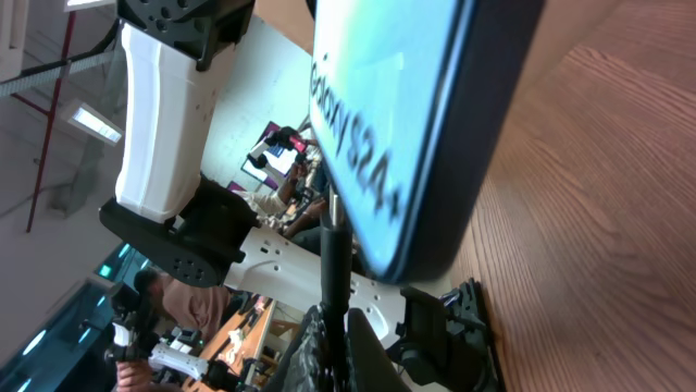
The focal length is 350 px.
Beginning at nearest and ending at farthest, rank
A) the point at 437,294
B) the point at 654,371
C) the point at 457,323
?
the point at 654,371
the point at 457,323
the point at 437,294

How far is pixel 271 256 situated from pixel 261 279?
0.027 meters

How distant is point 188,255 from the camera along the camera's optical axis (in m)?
0.373

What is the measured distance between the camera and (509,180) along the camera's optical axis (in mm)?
671

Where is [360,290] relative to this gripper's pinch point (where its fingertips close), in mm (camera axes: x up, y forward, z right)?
(-74, 308, 18)

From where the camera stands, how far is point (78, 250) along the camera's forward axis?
396.1cm

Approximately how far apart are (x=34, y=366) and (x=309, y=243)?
337.0 cm

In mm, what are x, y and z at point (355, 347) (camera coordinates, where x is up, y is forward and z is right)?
(-30, 68, 2)

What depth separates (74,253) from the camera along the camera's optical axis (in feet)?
12.835

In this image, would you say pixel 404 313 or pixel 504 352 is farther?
pixel 504 352

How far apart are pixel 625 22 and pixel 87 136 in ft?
14.604

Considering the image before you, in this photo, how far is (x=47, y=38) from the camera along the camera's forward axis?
278.2 cm

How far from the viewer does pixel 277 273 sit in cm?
38.3

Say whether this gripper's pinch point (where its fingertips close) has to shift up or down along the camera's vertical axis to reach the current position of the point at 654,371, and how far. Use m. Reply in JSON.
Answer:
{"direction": "down", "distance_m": 0.130}

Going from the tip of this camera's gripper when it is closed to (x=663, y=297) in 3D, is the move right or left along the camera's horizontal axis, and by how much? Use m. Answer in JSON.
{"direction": "right", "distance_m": 0.322}

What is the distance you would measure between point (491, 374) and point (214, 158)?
12.263ft

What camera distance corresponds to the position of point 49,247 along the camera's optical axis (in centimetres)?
372.9

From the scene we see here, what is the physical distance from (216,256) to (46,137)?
4.108m

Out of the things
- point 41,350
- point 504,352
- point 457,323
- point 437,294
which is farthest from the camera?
point 41,350

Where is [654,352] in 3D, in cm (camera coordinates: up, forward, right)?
(-15.1, 33.5, 29.7)

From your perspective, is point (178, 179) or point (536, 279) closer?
point (178, 179)

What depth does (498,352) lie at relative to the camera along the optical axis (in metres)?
0.482

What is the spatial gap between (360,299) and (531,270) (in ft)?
0.910

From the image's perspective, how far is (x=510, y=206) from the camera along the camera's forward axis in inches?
24.76

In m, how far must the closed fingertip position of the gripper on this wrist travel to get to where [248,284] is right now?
0.319

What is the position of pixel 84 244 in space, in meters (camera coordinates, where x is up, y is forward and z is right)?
(-0.571, 4.028, -3.004)
